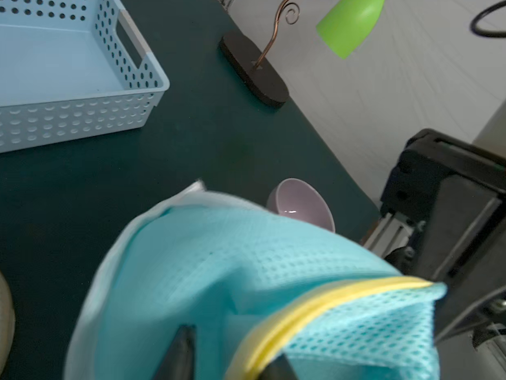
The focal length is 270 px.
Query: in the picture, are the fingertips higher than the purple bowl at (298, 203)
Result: No
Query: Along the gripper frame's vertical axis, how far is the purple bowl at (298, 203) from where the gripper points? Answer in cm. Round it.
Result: Down: 14 centimeters
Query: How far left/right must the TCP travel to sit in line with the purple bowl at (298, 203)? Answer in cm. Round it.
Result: Right: 12 centimeters
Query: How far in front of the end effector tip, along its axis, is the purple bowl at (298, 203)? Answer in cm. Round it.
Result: 33 centimeters
